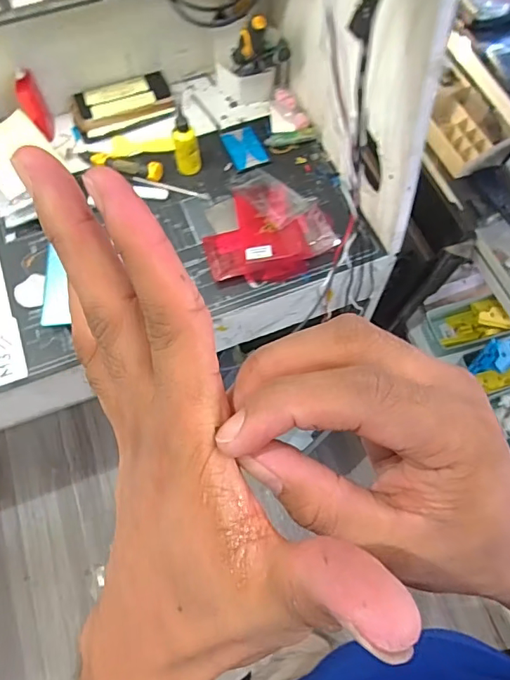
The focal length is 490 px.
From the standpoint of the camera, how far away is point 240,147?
80.2cm

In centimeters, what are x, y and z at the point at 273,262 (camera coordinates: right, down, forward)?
(2.7, -11.1, 70.4)

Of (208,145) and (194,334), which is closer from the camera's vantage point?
(194,334)

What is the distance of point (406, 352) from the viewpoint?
17.0 cm

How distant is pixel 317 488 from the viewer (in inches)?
6.35

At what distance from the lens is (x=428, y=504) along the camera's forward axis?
0.547ft

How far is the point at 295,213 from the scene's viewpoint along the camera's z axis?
29.02 inches

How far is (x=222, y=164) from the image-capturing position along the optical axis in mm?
798

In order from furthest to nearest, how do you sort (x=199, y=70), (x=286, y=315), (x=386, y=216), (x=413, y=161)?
1. (x=199, y=70)
2. (x=286, y=315)
3. (x=386, y=216)
4. (x=413, y=161)

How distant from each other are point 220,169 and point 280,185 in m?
0.10

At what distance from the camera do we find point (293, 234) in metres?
0.72

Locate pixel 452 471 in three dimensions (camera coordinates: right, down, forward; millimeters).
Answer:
(65, 43, 162)

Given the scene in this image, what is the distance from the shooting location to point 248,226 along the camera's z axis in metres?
0.73

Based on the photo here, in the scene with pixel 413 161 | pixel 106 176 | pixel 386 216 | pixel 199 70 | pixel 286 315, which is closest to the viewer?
pixel 106 176

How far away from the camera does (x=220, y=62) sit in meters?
0.81

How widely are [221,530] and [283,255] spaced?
0.58 m

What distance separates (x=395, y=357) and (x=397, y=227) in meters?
0.56

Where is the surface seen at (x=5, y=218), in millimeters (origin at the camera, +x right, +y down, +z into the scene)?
(-368, -180, 729)

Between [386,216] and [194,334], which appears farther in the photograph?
[386,216]

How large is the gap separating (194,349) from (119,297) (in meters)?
0.03

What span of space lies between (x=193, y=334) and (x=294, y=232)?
59.6cm

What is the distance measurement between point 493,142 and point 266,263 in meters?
0.56

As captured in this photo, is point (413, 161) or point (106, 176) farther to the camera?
point (413, 161)
